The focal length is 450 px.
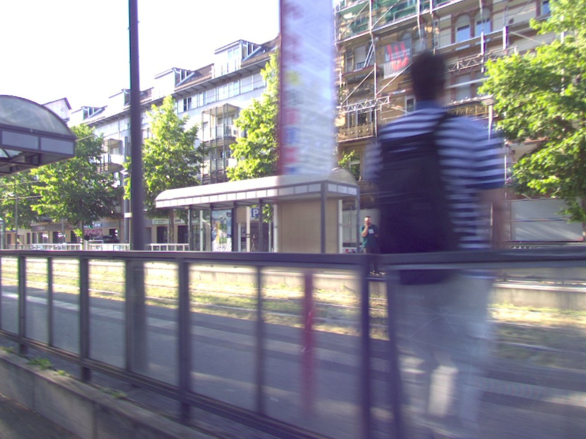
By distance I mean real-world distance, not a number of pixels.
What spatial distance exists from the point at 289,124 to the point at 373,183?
680 mm

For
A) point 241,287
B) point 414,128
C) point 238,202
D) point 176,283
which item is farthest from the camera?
point 238,202

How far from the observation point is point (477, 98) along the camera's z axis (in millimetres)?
1767

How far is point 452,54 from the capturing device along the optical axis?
70.2 inches

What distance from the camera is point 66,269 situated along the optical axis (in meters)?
21.6

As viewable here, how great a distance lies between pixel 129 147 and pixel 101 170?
52.0 meters

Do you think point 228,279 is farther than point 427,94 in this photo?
Yes

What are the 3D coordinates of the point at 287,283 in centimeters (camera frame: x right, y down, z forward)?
(-17, 180, 1305)

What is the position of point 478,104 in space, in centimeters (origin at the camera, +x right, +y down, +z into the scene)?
(68, -41, 173)

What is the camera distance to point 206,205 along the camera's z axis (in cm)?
1880

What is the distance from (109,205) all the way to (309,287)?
127 ft

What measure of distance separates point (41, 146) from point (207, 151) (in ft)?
99.4

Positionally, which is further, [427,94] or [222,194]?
[222,194]

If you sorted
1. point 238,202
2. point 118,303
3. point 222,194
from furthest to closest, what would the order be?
point 238,202 → point 222,194 → point 118,303

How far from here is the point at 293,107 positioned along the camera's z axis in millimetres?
2278

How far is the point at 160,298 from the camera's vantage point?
10666 mm

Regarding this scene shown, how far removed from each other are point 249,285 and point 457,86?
12455 millimetres

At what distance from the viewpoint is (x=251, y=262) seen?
1711 cm

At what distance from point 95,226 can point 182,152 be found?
23.2m

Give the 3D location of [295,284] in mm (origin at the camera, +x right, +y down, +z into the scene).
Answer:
(44, 1808, 12860)

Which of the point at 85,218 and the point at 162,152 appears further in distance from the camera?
the point at 85,218

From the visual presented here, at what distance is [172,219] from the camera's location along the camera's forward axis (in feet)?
122

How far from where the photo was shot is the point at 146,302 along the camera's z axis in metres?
9.91
